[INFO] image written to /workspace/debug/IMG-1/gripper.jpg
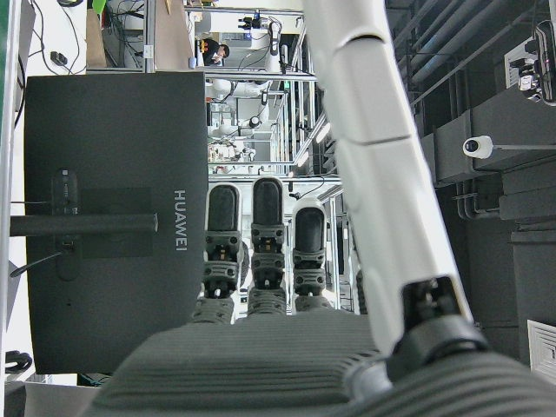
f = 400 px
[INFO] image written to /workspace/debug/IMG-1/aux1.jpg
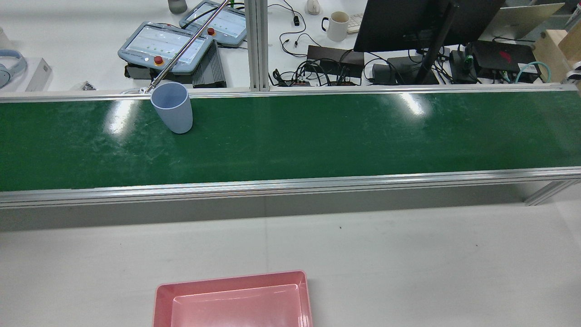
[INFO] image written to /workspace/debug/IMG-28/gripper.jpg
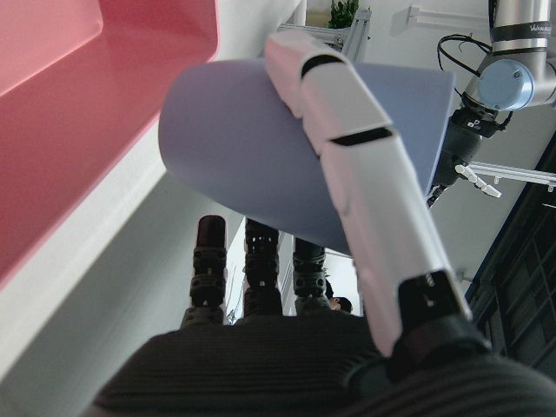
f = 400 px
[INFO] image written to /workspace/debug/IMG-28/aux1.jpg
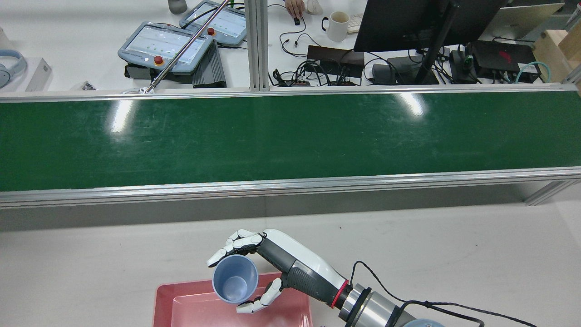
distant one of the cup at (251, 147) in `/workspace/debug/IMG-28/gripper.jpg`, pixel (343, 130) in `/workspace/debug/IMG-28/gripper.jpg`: the cup at (251, 147) in `/workspace/debug/IMG-28/gripper.jpg`
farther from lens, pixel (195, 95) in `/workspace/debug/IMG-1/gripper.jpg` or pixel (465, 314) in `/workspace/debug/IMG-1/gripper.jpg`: pixel (195, 95) in `/workspace/debug/IMG-1/gripper.jpg`
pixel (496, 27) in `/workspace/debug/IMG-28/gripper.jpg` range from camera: 0.627 meters
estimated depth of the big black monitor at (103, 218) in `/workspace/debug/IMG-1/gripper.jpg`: 0.629 meters
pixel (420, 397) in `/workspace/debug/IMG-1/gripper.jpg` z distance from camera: 0.082 meters
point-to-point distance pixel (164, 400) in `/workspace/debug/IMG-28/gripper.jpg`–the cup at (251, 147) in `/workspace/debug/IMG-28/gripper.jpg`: 0.089 meters
